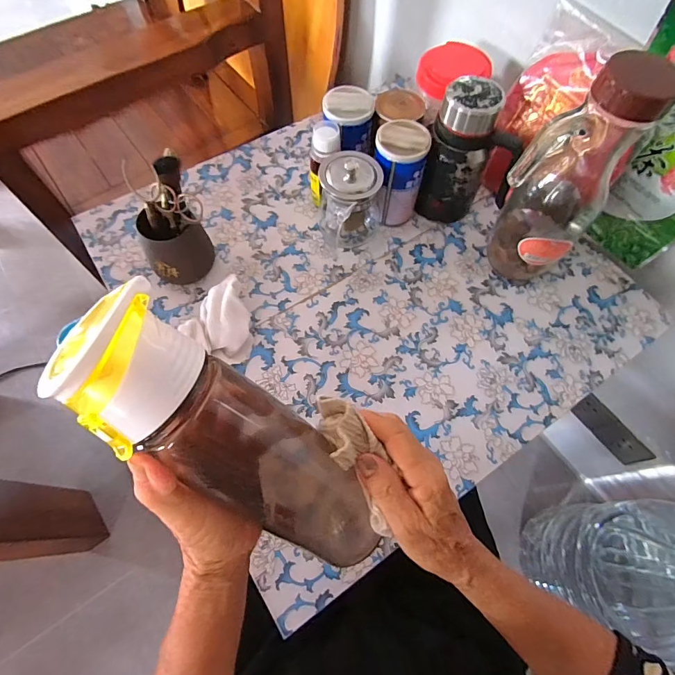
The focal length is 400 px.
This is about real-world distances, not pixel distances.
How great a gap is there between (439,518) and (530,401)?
256 mm

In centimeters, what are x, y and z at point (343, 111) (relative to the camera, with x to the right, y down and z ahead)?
(0.7, -28.0, 49.5)

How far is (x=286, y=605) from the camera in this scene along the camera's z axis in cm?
37.7

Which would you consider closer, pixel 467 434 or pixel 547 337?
pixel 467 434

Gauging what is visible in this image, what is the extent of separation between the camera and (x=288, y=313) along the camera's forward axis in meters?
0.511

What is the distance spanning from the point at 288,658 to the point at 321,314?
361mm

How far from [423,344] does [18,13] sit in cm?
247.6

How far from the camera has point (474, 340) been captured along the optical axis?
0.499 metres

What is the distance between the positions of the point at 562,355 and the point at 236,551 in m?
0.433

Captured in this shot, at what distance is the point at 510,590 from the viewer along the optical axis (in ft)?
0.920

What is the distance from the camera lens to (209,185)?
1.968ft

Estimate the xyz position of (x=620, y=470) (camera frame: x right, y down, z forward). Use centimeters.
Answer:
(58.1, 27.3, 82.1)

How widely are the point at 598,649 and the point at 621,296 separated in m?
0.416

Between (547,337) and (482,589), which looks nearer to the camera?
(482,589)

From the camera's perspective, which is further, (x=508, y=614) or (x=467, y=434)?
(x=467, y=434)

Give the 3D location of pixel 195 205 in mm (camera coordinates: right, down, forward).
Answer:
(-207, -192, 582)

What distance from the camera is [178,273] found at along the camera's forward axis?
49.0 centimetres

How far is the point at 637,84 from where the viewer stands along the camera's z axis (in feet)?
1.063

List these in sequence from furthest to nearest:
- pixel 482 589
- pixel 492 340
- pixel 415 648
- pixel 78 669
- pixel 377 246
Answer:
1. pixel 78 669
2. pixel 377 246
3. pixel 492 340
4. pixel 415 648
5. pixel 482 589

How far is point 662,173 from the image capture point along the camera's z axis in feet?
1.549

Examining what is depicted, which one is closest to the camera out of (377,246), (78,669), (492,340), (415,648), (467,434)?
(415,648)

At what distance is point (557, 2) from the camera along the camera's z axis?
1.539ft

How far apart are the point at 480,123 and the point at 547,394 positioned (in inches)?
12.83
